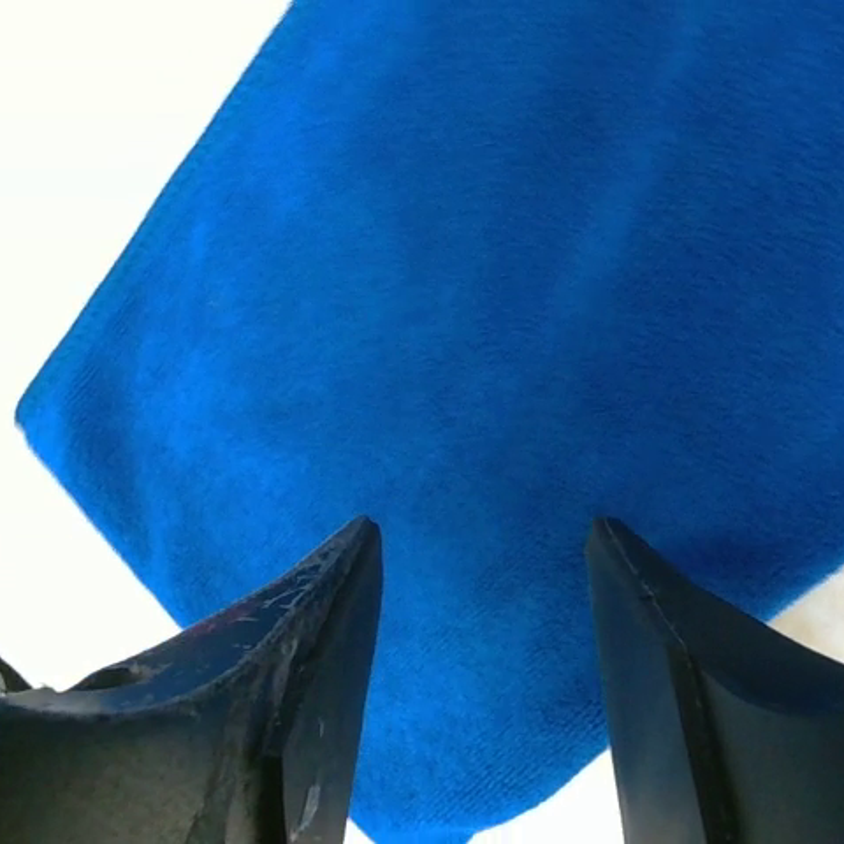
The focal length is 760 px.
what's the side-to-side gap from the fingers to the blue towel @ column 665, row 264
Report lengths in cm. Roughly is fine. right 3 cm
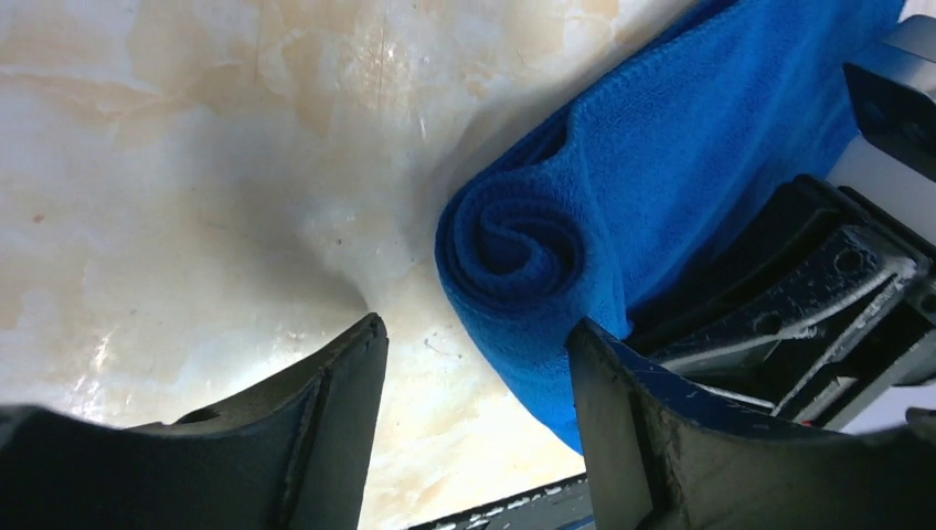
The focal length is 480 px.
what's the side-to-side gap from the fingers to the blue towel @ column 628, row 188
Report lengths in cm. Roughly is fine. right 6 cm
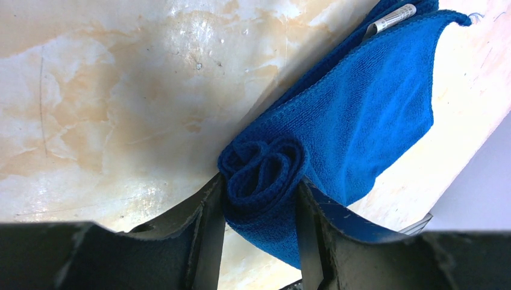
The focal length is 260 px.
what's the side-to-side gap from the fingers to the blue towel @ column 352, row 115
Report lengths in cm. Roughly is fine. right 6 cm
